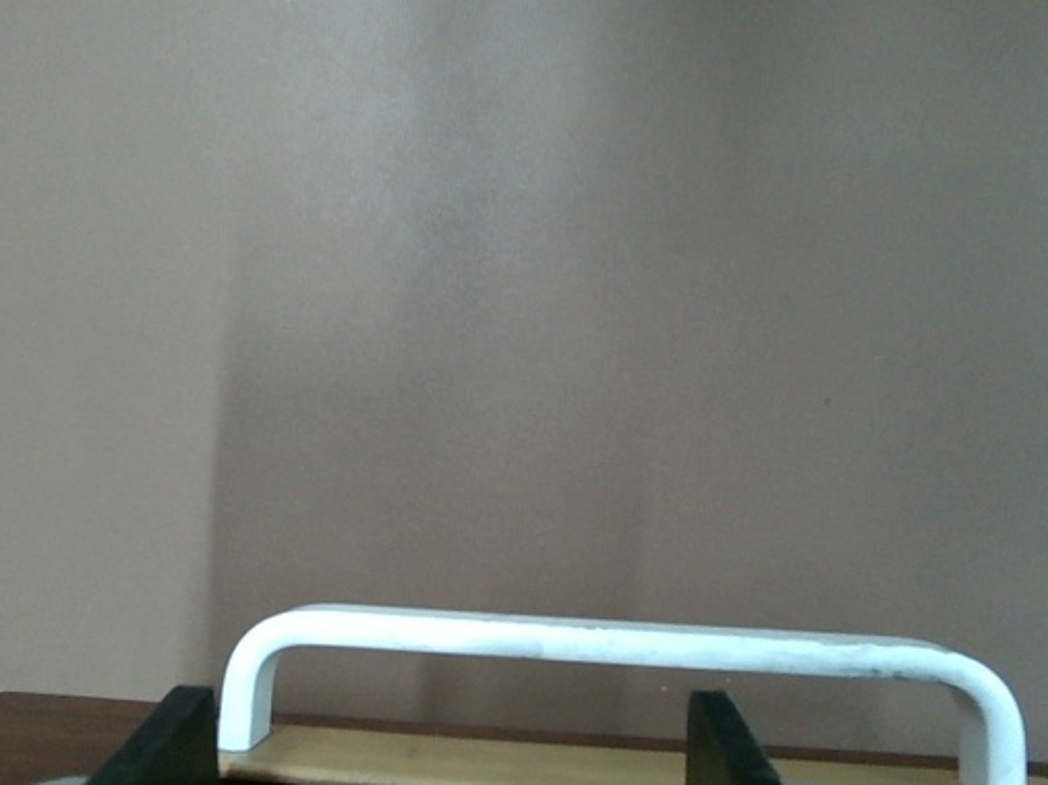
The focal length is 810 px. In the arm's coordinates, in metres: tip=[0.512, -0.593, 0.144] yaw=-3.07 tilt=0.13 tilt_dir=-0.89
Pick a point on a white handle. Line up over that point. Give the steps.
White handle: at (995, 771)
Going straight down, the gripper lands at: (506, 593)
Offset right in the image ~ 0.119 m
Offset up in the image ~ -0.016 m
Image right, in the arm's axes = (cos(yaw), sin(yaw)) = (cos(-3.07), sin(-3.07)) = (-0.997, -0.072)
Image up, in the arm's axes = (-sin(yaw), cos(yaw)) = (0.072, -0.997)
Move = offset right * image right + offset up * image up = 0.119 * (-0.997, -0.072) + (-0.016) * (0.072, -0.997) = (-0.120, 0.007) m
New position = tip + move = (0.512, -0.593) + (-0.120, 0.007) = (0.392, -0.586) m
Length of the move = sqrt((-0.120)**2 + 0.007**2) = 0.120 m
Already lined up (within 0.02 m)? 0.120 >= 0.02, so no
